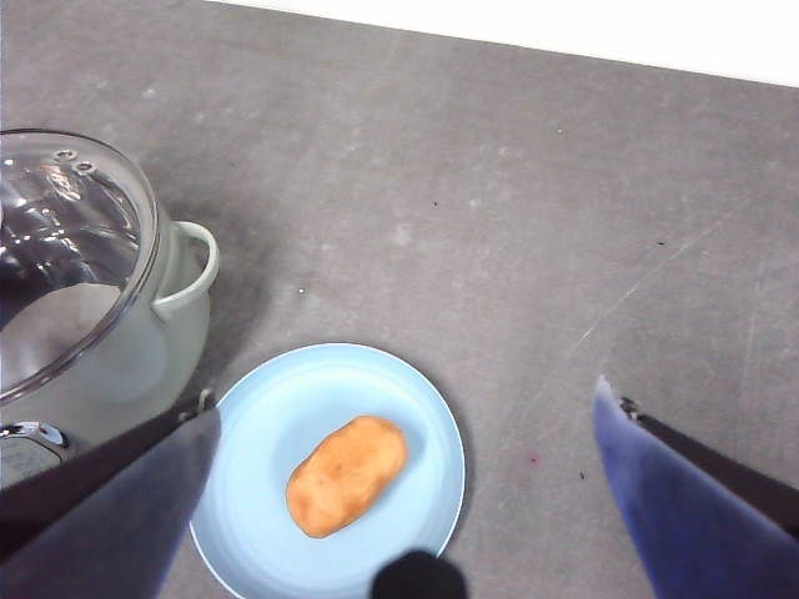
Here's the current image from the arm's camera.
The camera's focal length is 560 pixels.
### If a flashlight at the potato were aimed straight at the steamer, which way across the photo would its beam point, left or right?
left

### If the camera had to dodge the steamer, which way should it dodge, right or left?
right

### To centre the plate at 262,426 by extending the frame, which side should I extend, right or left?
left

### From the camera's view, does putting your hand on the left side of the potato and pushing move the potato toward the lid?
no

### If y counts upward from the bottom of the image, does min(y of the steamer, y of the lid) equal the y of the steamer?
yes

